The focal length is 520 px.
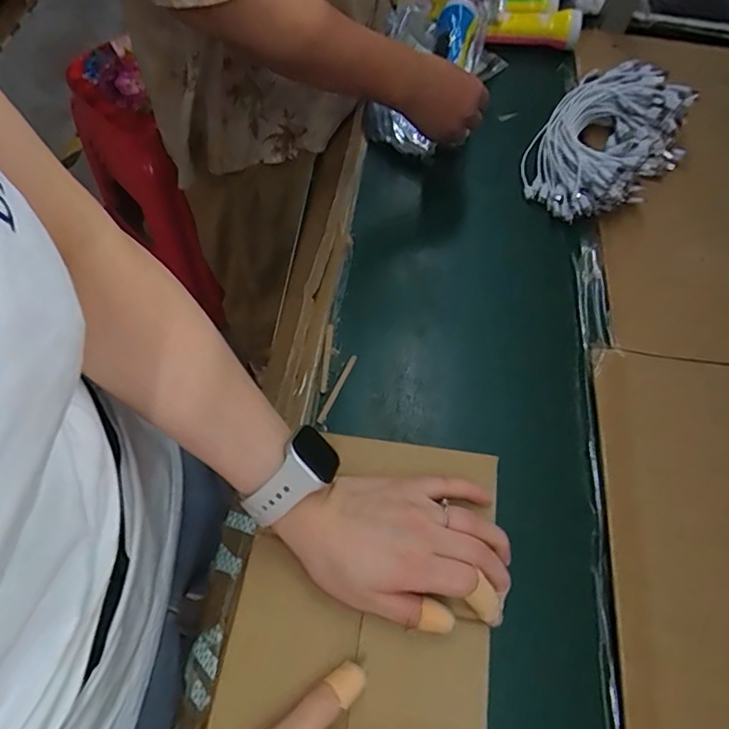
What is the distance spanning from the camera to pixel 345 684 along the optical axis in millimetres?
312

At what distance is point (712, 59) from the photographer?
2.072 feet

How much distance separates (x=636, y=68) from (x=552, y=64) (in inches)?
6.75

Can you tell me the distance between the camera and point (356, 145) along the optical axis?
0.702m

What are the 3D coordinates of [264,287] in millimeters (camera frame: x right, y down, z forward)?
(-159, -122, 835)

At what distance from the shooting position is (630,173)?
57.0cm

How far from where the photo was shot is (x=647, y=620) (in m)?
0.557

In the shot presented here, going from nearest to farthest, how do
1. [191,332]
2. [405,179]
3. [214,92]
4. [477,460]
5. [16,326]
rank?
[16,326], [191,332], [477,460], [214,92], [405,179]

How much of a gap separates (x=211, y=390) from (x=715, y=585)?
0.518 meters

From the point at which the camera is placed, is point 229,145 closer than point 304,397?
No

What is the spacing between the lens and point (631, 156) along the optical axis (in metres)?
0.577

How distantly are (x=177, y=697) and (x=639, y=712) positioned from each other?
48.8 centimetres

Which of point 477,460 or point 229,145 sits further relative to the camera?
point 229,145

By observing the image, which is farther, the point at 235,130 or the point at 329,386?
the point at 235,130

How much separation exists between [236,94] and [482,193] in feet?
1.067

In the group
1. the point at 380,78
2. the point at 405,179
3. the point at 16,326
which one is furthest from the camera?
the point at 405,179

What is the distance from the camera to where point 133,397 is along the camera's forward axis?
31.9 cm

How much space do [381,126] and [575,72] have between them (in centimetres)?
26.6

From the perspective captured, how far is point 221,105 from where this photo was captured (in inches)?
24.12

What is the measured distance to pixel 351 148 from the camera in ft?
2.254

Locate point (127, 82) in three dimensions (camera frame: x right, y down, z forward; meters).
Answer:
(-0.461, -0.550, 1.016)

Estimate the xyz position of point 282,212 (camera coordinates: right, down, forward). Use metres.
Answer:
(-0.114, -0.211, 0.726)

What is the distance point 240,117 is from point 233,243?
198mm
